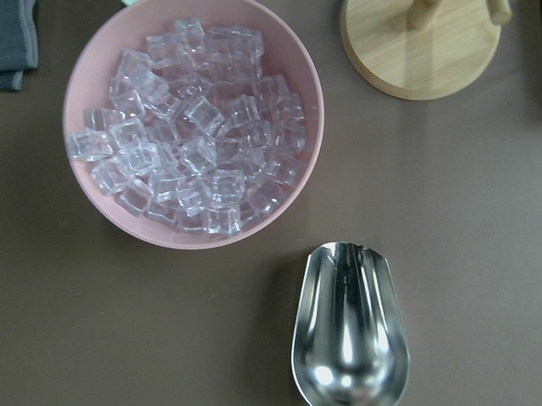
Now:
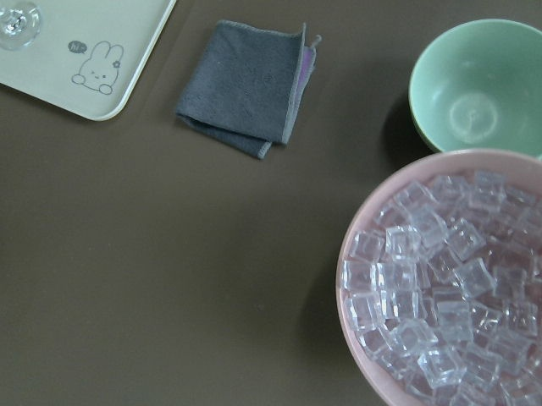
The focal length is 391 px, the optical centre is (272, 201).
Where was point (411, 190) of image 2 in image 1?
[124, 58]
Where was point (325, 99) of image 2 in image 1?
[60, 12]
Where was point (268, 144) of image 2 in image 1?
[20, 73]
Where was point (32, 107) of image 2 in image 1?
out of view
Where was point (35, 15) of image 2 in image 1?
out of view
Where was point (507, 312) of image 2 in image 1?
[249, 137]
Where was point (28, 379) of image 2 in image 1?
out of view
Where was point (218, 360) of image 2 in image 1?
[45, 286]
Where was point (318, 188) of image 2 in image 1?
hidden
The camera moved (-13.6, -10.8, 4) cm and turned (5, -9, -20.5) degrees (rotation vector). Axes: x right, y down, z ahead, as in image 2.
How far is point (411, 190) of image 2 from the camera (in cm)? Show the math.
Match in image 1: (124, 58)
Lens distortion: small
Without the rotation = (124, 58) rotated by (-5, 9, 20.5) degrees = (242, 70)
Shift in x = 242 - 411 = -169 px
Pixels from centre = 242 - 272 = -30 px
Depth = (focal length * move right - pixels from centre * move ahead) / shift = (391 * (-13.6) - (-30) * 4) / (-169) = (-5317.6 - (-120)) / (-169) = -5197.6 / (-169) = 30.8 cm
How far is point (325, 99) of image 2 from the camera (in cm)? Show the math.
Match in image 1: (60, 12)
Lens distortion: small
Without the rotation = (60, 12) rotated by (-5, 9, 20.5) degrees = (204, 15)
Shift in x = 204 - 325 = -121 px
Pixels from centre = 204 - 272 = -68 px
Depth = (focal length * move right - pixels from centre * move ahead) / shift = (391 * (-13.6) - (-68) * 4) / (-121) = (-5317.6 - (-272)) / (-121) = -5045.6 / (-121) = 41.7 cm
